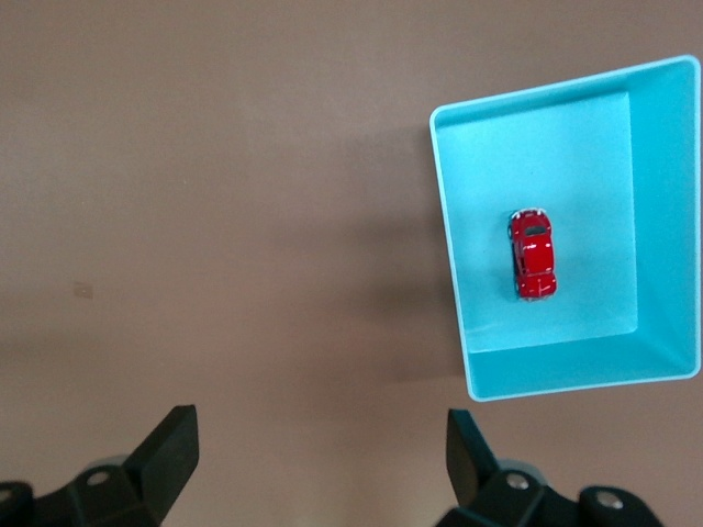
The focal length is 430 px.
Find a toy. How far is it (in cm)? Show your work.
Position in the image: (533, 256)
Endpoints: (528, 210), (538, 297)
Size in the image = √((538 − 528)² + (297 − 210)²) = 88 px
Real size ≈ 10.5 cm
Depth = focal length × real size ÷ size in the image = 430 × 10.5 ÷ 88 = 51.3 cm
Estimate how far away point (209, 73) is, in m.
0.520
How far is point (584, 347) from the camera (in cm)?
53.3
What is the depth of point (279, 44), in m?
0.504
